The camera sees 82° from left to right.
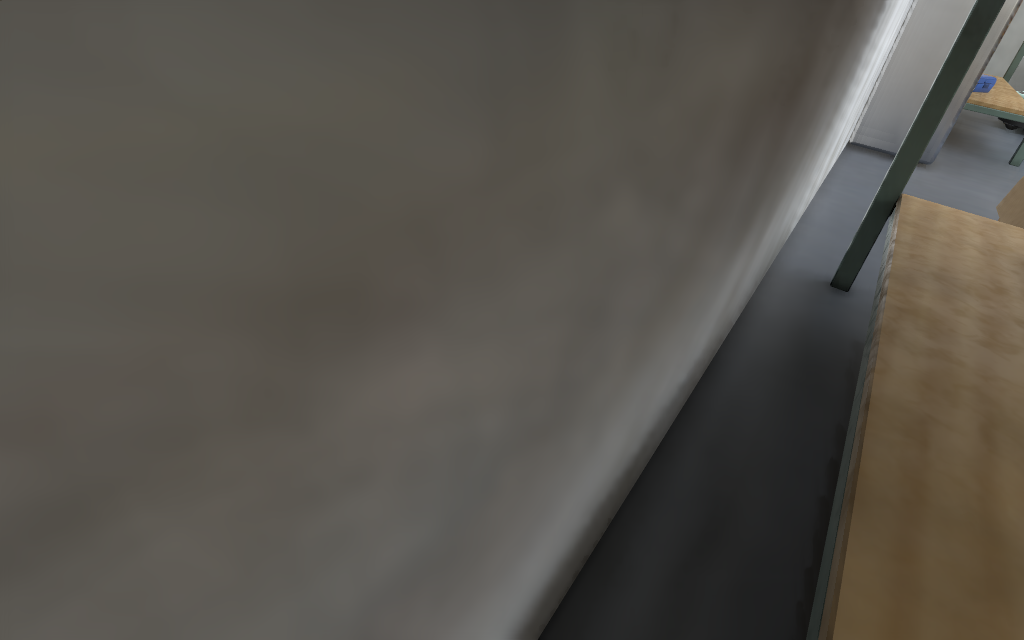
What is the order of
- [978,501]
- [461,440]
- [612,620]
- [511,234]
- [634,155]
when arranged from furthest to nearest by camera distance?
[612,620], [978,501], [634,155], [461,440], [511,234]

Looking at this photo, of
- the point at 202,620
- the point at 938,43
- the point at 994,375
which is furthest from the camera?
the point at 938,43

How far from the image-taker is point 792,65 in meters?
0.448

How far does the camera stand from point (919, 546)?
421 mm

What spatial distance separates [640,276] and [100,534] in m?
0.262

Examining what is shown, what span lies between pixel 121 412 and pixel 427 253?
0.066 m

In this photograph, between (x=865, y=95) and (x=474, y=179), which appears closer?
(x=474, y=179)

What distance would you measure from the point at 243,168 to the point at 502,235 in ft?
0.270

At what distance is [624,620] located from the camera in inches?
22.98

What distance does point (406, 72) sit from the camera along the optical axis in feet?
0.331

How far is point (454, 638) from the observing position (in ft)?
0.943

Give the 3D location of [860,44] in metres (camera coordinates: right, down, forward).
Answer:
(0.556, -0.440, 0.933)

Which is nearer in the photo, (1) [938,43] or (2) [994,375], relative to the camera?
(2) [994,375]

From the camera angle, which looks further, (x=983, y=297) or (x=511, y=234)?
(x=983, y=297)

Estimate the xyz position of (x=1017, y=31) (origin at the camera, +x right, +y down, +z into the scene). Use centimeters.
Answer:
(376.1, -214.7, 434.9)

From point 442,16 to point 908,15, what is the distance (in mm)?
2867

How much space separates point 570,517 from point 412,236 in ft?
1.165

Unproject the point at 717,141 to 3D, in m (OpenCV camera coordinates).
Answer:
(0.117, -0.102, 0.333)

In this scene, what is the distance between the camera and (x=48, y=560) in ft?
0.265

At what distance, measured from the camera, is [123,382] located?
79mm

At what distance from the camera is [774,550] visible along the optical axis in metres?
0.682

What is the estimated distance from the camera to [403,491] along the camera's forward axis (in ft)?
0.554

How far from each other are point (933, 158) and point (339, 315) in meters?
2.942
